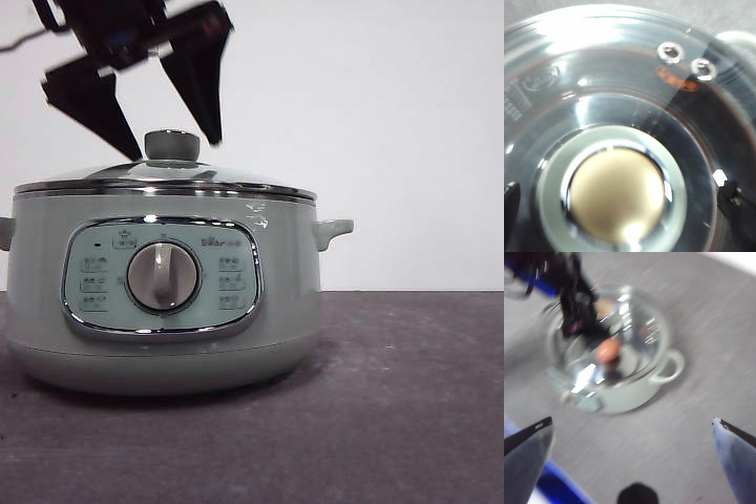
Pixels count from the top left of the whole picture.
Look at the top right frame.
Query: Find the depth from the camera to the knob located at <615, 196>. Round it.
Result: 5 in
